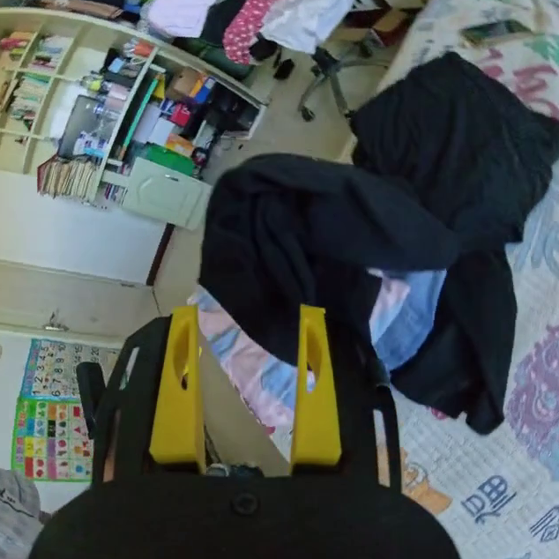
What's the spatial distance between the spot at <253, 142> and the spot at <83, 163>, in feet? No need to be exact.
4 ft.
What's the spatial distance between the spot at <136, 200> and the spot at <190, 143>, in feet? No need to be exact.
2 ft.
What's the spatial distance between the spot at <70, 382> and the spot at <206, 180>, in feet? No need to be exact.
6 ft.
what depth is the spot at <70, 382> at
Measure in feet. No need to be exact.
3 ft.
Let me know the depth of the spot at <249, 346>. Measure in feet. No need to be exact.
1 ft.
